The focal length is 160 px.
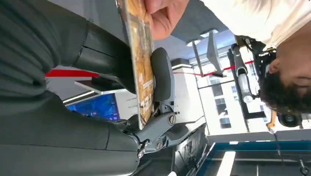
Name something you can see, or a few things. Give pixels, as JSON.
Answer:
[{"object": "yellow-brown card", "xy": [143, 69]}]

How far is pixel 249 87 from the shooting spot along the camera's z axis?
1.606 m

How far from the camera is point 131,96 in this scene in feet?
19.146

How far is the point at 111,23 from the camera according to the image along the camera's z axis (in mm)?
1129
